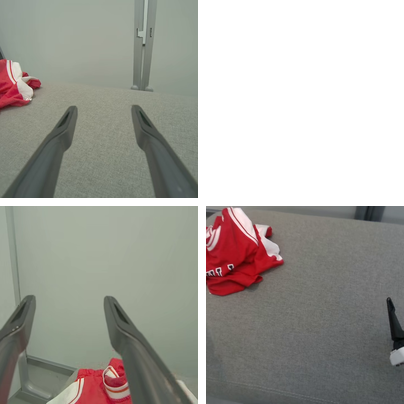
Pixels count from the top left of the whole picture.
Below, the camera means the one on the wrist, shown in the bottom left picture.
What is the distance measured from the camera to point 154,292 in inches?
27.85

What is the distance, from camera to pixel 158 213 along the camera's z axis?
2.059 feet

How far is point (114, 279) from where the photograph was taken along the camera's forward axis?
72.7 centimetres

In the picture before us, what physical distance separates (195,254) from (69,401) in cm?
61.3

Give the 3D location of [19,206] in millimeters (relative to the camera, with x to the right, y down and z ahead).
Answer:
(-376, -472, 724)

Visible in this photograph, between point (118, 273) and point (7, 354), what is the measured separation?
67.9 centimetres

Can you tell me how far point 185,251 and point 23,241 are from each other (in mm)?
693

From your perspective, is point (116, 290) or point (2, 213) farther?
point (116, 290)

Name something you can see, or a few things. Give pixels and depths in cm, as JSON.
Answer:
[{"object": "garment", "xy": [98, 398], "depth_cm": 31.5}]

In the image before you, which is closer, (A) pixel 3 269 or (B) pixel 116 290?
(A) pixel 3 269

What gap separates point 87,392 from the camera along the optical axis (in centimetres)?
34.1

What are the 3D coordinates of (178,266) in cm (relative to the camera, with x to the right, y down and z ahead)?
(28.1, -14.1, 66.3)

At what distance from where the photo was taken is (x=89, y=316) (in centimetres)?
79.9

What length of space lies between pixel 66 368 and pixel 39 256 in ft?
1.943

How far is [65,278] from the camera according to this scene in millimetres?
774

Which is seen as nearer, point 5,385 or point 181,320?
point 5,385

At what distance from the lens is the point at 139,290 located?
2.358ft

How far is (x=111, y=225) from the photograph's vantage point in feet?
2.196
